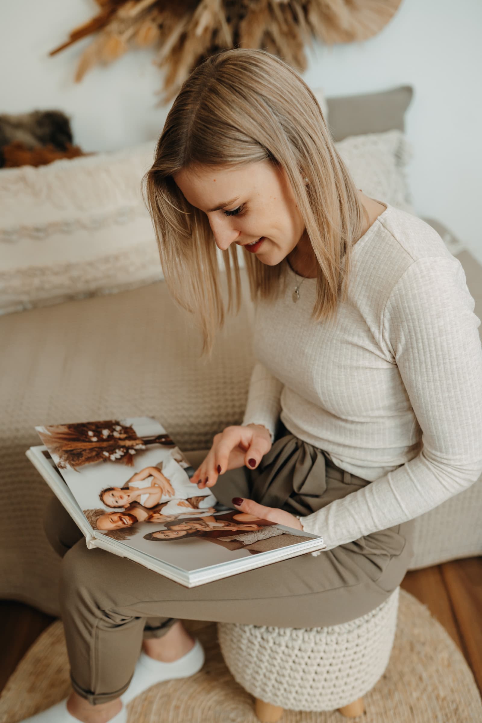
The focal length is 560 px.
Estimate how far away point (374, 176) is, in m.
1.501
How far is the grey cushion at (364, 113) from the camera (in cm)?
157.8
